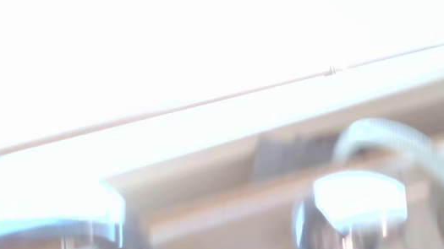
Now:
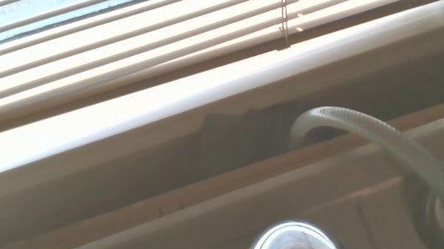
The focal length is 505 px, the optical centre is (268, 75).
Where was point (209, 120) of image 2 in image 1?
[262, 142]
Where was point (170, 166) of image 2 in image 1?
[225, 184]
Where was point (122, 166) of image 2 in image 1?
[185, 179]
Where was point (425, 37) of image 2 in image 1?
out of view
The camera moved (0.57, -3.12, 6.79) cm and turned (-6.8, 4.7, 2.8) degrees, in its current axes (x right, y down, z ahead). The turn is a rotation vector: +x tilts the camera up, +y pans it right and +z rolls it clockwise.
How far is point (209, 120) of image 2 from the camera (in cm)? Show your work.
Same point in image 1: (262, 142)
Lens distortion: small
Corrected for the turn = (262, 142) rotated by (6.8, -4.7, -2.8) degrees = (222, 83)
Parallax in y = 83 − 120 = -37 px
Pixels from centre = 83 − 75 = 8 px
Depth = (focal length × move down − pixels from centre × move ahead) / parallax = (505 × (-3.12) − 8 × 6.79) / (-37) = (-1575.6 − 54.32) / (-37) = -1629.92 / (-37) = 44.1 cm
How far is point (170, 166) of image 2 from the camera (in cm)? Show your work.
Same point in image 1: (225, 184)
Lens distortion: small
Corrected for the turn = (225, 184) rotated by (6.8, -4.7, -2.8) degrees = (188, 126)
Parallax in y = 126 − 166 = -40 px
Pixels from centre = 126 − 75 = 51 px
Depth = (focal length × move down − pixels from centre × move ahead) / parallax = (505 × (-3.12) − 51 × 6.79) / (-40) = (-1575.6 − 346.29) / (-40) = -1921.89 / (-40) = 48.0 cm
